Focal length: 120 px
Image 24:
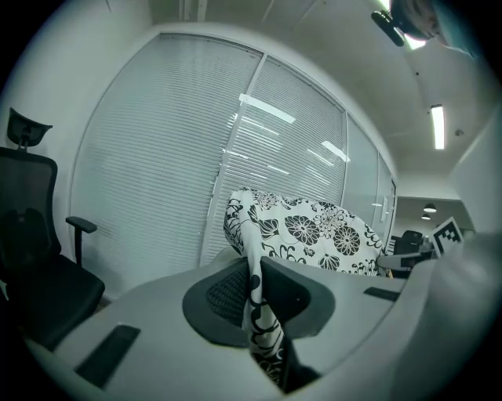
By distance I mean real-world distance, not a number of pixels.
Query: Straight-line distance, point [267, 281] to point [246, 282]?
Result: around 1.9 cm
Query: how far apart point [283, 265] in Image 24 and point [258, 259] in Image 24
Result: around 2.2 cm
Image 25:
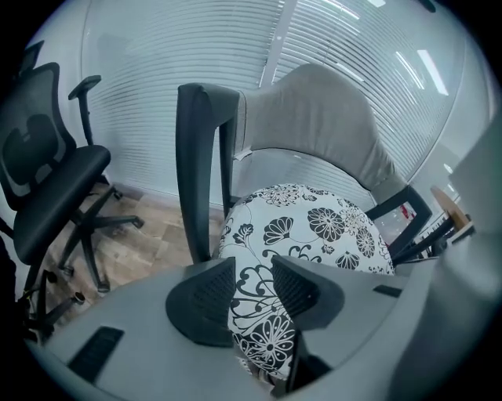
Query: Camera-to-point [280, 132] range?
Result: around 25.8 cm
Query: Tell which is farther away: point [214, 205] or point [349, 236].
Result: point [214, 205]
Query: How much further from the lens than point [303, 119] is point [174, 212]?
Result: around 38.4 cm
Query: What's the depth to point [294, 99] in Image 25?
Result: around 21.3 cm
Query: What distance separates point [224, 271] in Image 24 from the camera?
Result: around 7.5 cm
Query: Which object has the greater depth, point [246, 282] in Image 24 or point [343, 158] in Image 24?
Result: point [343, 158] in Image 24
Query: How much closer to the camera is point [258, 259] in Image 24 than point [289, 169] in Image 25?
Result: 42.3 cm
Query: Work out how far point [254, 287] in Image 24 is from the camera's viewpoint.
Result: around 8.4 cm
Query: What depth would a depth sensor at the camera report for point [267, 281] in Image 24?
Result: around 8.4 cm
